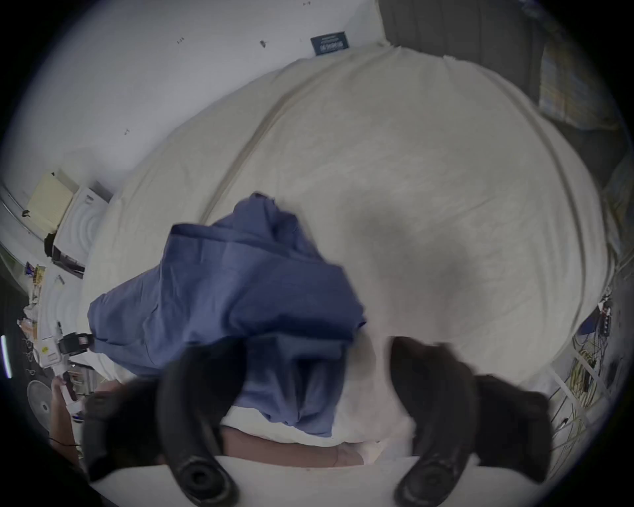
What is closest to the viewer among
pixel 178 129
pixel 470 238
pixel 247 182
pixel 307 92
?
pixel 470 238

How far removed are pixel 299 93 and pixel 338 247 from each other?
0.335 m

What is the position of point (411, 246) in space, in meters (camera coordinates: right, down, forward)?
(0.068, -0.006, 0.126)

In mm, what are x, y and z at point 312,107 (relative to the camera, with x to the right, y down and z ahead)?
(-8, -226, 234)

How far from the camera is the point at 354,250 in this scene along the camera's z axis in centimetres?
13.8

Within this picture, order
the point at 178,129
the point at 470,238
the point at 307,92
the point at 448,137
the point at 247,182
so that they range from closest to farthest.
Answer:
the point at 470,238
the point at 448,137
the point at 247,182
the point at 307,92
the point at 178,129

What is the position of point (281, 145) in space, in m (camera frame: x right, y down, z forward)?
(-0.046, -0.141, 0.214)

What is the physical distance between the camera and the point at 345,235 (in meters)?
0.144

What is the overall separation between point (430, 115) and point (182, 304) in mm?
326

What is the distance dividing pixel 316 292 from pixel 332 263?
39 mm

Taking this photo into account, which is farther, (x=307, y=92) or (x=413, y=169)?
(x=307, y=92)

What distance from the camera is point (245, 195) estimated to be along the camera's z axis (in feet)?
0.649

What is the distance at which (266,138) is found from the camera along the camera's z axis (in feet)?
0.757

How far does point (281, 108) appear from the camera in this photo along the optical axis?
10.26 inches

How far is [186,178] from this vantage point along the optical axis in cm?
28.0

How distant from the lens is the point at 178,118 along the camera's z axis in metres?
0.700

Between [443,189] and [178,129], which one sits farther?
[178,129]

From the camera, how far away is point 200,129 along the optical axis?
41.2cm

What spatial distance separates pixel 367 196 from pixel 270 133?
0.187 metres

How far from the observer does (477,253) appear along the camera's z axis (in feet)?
0.349

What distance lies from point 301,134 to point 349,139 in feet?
0.225

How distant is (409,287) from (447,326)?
0.131 ft

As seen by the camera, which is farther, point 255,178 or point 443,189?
point 255,178
